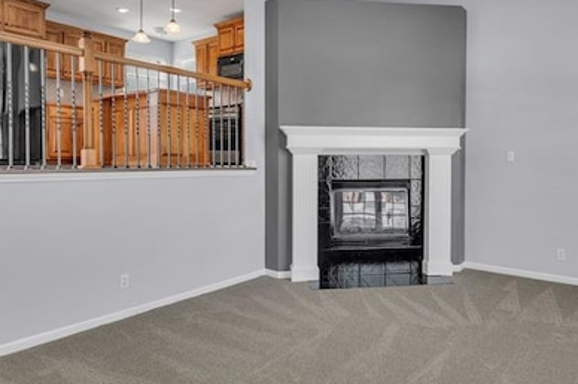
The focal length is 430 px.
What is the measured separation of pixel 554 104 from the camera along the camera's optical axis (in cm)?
402

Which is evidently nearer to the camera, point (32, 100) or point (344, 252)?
point (344, 252)

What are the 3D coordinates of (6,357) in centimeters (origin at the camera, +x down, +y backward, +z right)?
(97, -274, -165)

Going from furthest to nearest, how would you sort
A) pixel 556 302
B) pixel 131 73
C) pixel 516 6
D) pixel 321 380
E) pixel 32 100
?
1. pixel 131 73
2. pixel 32 100
3. pixel 516 6
4. pixel 556 302
5. pixel 321 380

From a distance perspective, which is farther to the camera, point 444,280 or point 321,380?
point 444,280

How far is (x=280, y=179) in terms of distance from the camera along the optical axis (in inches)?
171

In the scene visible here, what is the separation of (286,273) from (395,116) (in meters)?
1.89

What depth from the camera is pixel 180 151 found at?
14.3ft

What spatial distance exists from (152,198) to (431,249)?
8.84 ft

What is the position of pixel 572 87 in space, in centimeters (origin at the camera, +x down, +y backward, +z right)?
(-100, -393, 270)

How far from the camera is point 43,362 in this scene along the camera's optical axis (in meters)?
2.67

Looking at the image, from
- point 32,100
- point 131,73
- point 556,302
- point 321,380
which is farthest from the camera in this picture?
point 131,73

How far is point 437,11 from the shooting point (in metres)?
4.23

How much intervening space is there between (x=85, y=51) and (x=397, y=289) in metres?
3.14

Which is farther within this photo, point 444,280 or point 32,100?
point 32,100

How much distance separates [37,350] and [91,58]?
1912 millimetres

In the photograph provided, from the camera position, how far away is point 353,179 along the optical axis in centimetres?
470

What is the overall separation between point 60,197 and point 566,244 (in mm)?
4321

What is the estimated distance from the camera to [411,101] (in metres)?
4.26

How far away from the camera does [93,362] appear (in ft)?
8.74

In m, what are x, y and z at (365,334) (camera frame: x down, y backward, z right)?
(0.95, -2.98, 0.53)

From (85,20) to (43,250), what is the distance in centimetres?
533

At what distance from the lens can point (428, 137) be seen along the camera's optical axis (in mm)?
4247
